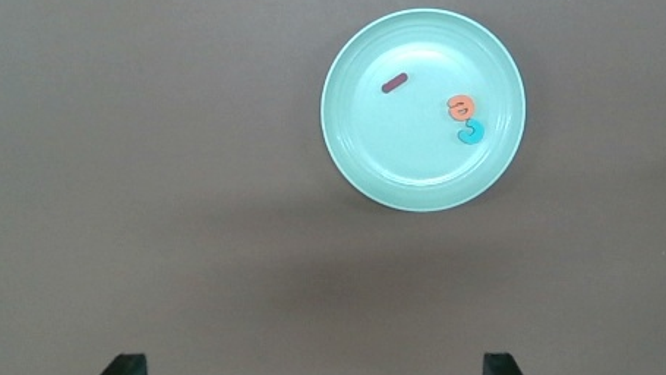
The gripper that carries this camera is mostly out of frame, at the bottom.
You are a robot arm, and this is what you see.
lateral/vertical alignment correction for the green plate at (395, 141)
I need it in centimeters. 5.3 centimeters to the right / 3.6 centimeters up
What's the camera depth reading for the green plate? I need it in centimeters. about 57.2 centimeters
